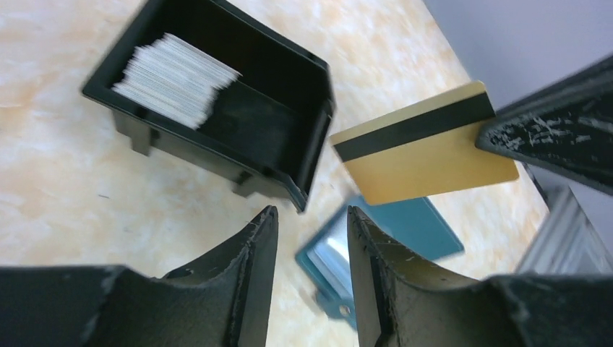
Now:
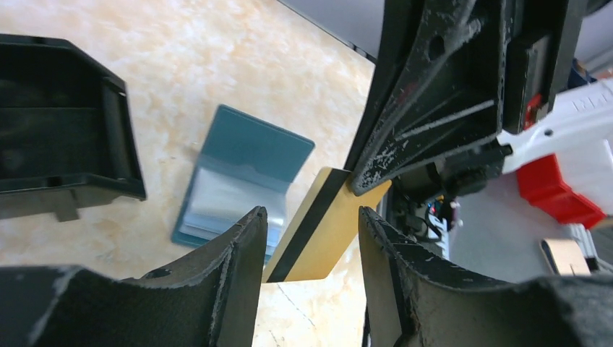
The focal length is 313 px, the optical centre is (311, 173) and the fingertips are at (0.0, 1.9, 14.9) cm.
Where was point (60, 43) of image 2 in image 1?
[321, 63]
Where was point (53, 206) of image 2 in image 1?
[236, 177]
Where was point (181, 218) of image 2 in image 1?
[313, 243]
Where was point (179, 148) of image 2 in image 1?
[340, 181]
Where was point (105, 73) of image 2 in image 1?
[330, 96]
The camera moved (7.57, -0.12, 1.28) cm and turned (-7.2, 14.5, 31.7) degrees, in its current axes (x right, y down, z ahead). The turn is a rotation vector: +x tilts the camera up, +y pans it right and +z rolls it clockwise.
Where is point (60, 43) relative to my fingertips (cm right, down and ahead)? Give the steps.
Same point in image 1: (321, 63)
Lens distortion: small
Without the rotation = (321, 63) rotated by (7.2, -14.5, -31.7) degrees = (165, 47)
Shift in x = 165 - 60 = 105 px
Pixels from centre = 165 - 311 = -146 px
Depth = (focal length * move right - pixels from centre * move ahead) / shift = (313 * 7.57 - (-146) * 1.28) / 105 = (2369.41 - (-186.88)) / 105 = 2556.29 / 105 = 24.3 cm
Right of the camera ≈ -19.8 cm
Down from the camera ≈ -10.3 cm
From the fingertips = (right, down, depth) - fingertips = (-19.8, -10.3, 24.3) - (0.0, 1.9, 14.9) = (-19.8, -12.2, 9.4) cm
Would the fingertips close on that exact spot? no
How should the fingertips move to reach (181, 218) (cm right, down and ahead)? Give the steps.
Same point in image 1: (313, 243)
Lens distortion: small
Without the rotation = (313, 243) rotated by (7.2, -14.5, -31.7) degrees = (263, 215)
Shift in x = 263 - 181 = 82 px
Pixels from centre = 263 - 311 = -48 px
Depth = (focal length * move right - pixels from centre * move ahead) / shift = (313 * 7.57 - (-48) * 1.28) / 82 = (2369.41 - (-61.44)) / 82 = 2430.85 / 82 = 29.6 cm
Right of the camera = (x - centre x) * depth / focal length = (181 - 311) * 29.6 / 313 = -12.3 cm
Down from the camera = (y - centre y) * depth / focal length = (218 - 173) * 29.6 / 313 = 4.3 cm
From the fingertips = (right, down, depth) - fingertips = (-12.3, 4.3, 29.6) - (0.0, 1.9, 14.9) = (-12.3, 2.4, 14.7) cm
Would the fingertips close on that exact spot? no
